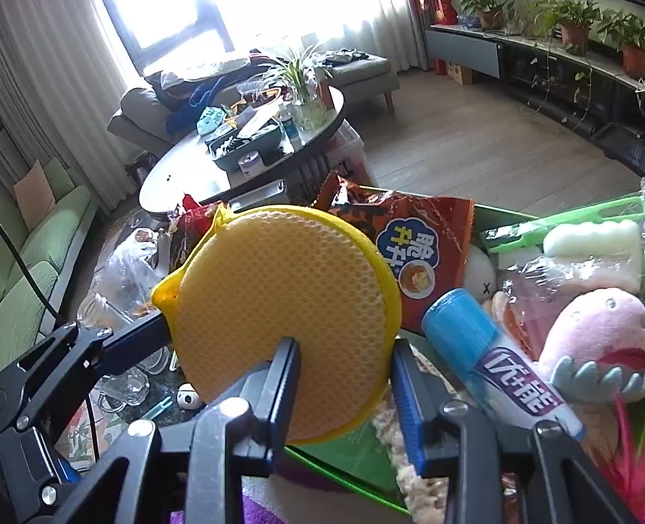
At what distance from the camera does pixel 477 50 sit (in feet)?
4.332

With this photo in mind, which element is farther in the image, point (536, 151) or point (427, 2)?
point (427, 2)

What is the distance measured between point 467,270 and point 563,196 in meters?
1.052

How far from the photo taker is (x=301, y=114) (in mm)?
766

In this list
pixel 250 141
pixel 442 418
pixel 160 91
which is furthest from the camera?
pixel 160 91

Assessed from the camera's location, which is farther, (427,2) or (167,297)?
(427,2)

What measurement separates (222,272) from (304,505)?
169 millimetres

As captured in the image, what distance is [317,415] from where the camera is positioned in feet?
0.364

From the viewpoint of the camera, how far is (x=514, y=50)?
1102 millimetres

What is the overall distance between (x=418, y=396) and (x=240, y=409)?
0.157ft

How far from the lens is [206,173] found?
2.711ft

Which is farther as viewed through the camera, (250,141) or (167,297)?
(250,141)

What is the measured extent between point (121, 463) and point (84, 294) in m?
1.945

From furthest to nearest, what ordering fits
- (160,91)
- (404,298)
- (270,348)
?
1. (160,91)
2. (404,298)
3. (270,348)

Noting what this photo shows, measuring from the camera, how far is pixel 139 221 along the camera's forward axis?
1.748 metres

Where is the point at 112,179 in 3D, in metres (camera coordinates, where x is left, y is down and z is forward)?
(1.562, -0.610, 1.923)

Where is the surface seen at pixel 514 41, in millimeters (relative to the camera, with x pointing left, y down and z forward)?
(-900, -1080, 1054)

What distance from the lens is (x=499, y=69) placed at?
126.4cm

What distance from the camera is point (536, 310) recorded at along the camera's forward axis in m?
0.157

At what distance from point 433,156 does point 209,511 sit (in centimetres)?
139.2

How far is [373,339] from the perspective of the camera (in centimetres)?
11.0

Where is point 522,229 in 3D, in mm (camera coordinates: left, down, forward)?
(-129, -22, 177)
